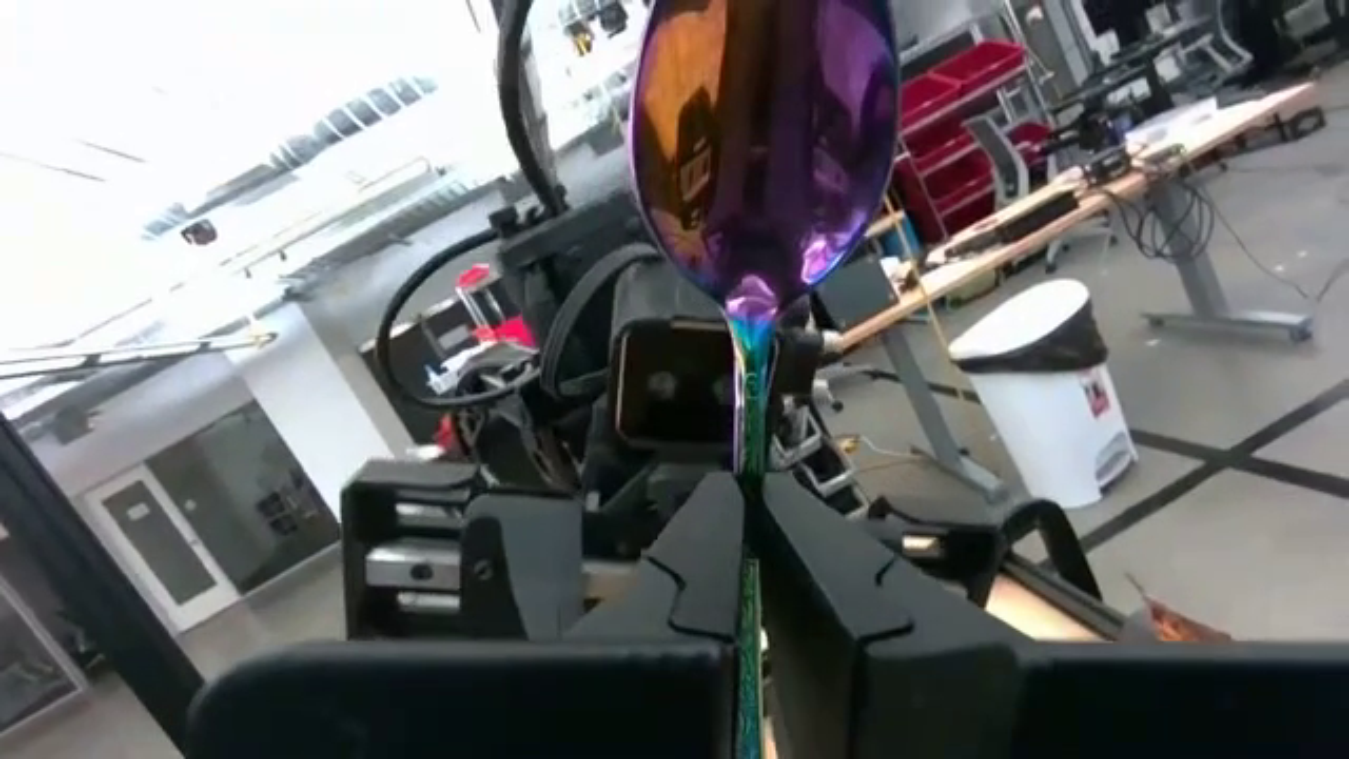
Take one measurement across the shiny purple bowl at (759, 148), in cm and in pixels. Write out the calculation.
True size ≈ 3.5 cm
Opposite edges: (633, 176), (888, 176)
Size in pixels = 888 - 633 = 255 px
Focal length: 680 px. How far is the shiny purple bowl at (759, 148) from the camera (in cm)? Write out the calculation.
Distance = focal length · true size / size in pixels = 680 · 3.5 / 255 = 9.3 cm
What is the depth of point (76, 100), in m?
3.14
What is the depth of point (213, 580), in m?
4.91
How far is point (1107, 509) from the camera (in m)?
2.05
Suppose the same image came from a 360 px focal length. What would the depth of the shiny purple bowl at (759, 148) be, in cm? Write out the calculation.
Distance = focal length · true size / size in pixels = 360 · 3.5 / 255 = 4.9 cm
